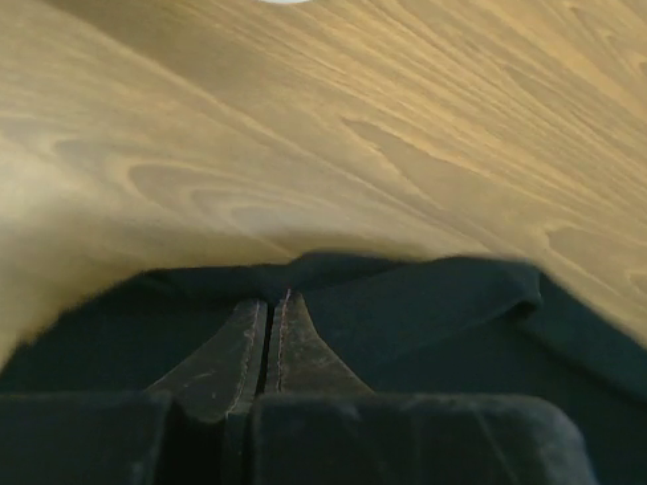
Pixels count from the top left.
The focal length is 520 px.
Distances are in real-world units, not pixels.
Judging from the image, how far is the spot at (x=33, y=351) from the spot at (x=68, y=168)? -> 8.7 cm
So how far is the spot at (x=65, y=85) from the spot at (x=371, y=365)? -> 22.2 cm
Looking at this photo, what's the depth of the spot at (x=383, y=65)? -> 32.1 cm
